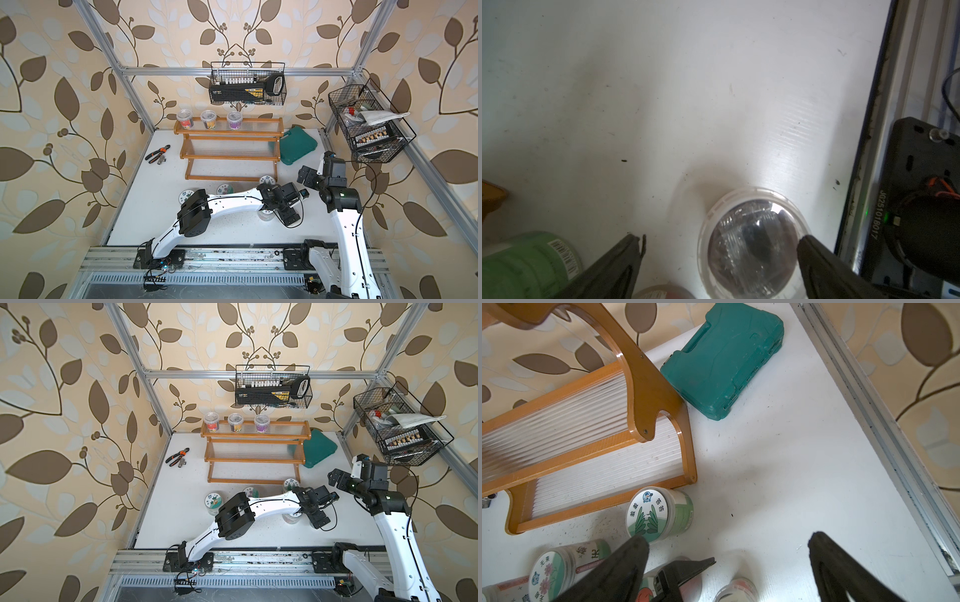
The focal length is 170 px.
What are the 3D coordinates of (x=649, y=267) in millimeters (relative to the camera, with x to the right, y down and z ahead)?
(-62, 98, 147)

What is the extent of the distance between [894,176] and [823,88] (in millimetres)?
104

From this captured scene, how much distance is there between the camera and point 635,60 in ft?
0.532

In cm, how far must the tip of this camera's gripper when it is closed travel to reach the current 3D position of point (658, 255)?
8.6

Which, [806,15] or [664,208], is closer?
[664,208]

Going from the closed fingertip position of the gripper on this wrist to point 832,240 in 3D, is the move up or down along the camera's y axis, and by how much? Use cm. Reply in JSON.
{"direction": "down", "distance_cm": 3.2}

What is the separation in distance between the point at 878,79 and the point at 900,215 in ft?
0.434

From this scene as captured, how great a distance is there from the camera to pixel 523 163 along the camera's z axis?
14.6cm

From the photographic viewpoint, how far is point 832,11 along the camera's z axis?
18.4cm

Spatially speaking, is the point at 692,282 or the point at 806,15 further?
the point at 806,15

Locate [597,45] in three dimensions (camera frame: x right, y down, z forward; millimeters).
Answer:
(-119, -93, 161)

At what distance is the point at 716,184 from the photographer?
15.7 cm

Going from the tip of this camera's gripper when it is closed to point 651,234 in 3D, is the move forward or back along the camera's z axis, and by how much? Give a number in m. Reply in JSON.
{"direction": "forward", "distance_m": 0.054}

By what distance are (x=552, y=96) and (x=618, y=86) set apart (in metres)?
0.059

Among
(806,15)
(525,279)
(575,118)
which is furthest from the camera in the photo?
(806,15)

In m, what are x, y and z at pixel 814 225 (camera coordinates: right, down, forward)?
(0.090, 0.069, 0.161)

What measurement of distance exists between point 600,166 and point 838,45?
0.876 ft

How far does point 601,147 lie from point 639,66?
0.079 metres

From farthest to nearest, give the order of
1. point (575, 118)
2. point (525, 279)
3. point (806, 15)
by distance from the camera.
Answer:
1. point (806, 15)
2. point (575, 118)
3. point (525, 279)

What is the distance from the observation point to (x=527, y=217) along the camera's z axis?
143mm

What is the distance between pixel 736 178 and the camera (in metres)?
0.159

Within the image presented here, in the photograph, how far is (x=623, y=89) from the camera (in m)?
0.159

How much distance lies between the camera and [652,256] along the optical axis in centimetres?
14.8

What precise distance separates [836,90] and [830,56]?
35 mm

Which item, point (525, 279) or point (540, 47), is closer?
point (525, 279)

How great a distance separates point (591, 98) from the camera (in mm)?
156

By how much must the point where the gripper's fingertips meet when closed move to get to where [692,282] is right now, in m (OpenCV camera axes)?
(-0.025, 0.061, 0.054)
